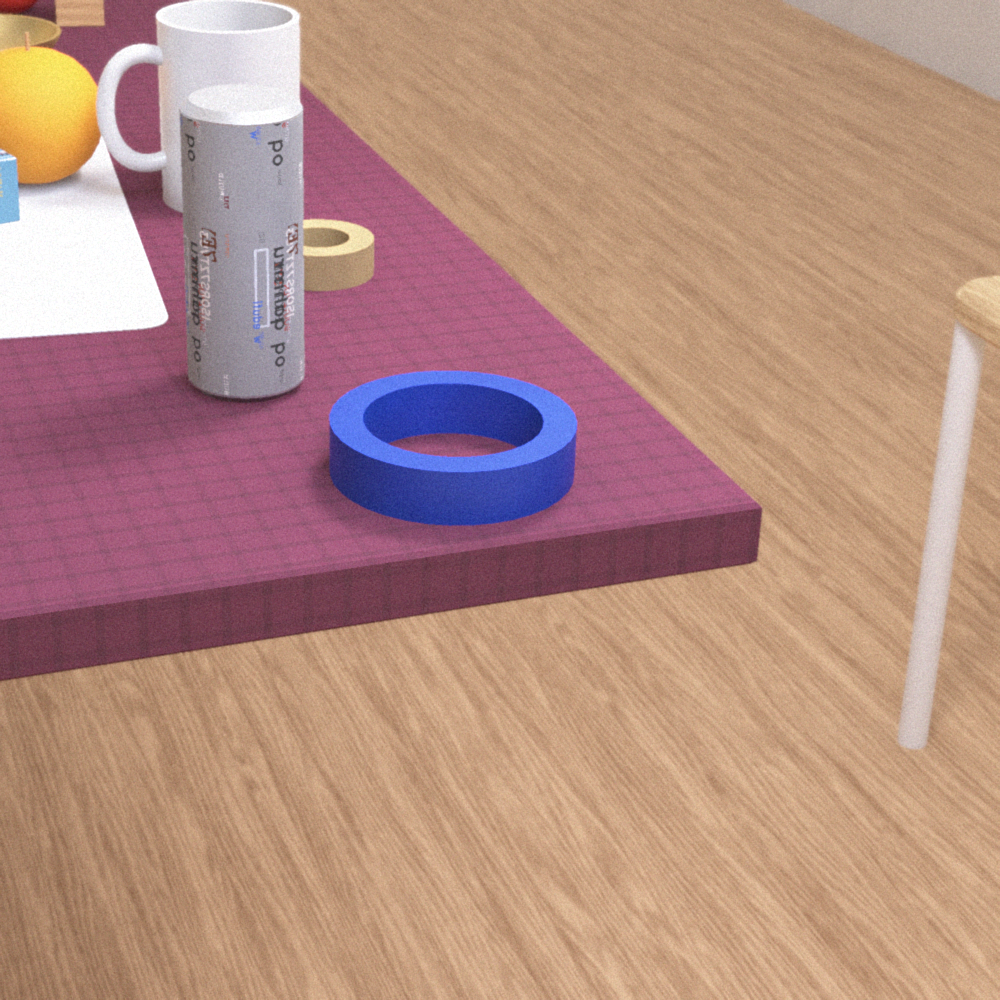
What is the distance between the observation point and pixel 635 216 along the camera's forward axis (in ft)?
11.18

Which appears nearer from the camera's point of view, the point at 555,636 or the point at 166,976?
the point at 166,976

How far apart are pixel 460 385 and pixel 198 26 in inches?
15.29

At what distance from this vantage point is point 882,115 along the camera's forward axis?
4.00m

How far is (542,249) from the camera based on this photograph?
324.8 centimetres

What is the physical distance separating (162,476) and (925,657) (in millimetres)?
1219

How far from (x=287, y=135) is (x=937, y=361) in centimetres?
210.5

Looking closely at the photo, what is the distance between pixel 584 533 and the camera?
0.85 m

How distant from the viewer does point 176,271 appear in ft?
3.61

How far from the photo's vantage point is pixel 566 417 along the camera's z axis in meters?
0.89

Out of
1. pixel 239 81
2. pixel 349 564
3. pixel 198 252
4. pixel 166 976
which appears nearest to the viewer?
pixel 349 564

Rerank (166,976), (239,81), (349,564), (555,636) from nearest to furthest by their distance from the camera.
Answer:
1. (349,564)
2. (239,81)
3. (166,976)
4. (555,636)

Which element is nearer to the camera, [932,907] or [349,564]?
[349,564]

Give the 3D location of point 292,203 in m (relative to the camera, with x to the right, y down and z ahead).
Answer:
(-0.090, -0.129, 0.920)

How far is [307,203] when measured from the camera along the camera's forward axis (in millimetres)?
1209

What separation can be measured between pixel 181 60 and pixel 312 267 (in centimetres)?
15.9

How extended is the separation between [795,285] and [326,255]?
2.14 metres

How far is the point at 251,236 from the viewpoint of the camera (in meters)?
0.91

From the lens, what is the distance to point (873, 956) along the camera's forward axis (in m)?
1.72

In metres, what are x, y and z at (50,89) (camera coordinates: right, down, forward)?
(-0.251, -0.229, 1.177)

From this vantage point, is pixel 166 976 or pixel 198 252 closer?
pixel 198 252

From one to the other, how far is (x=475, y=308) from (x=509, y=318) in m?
0.02

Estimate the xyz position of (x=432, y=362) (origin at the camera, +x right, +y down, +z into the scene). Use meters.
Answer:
(-0.032, -0.065, 1.002)
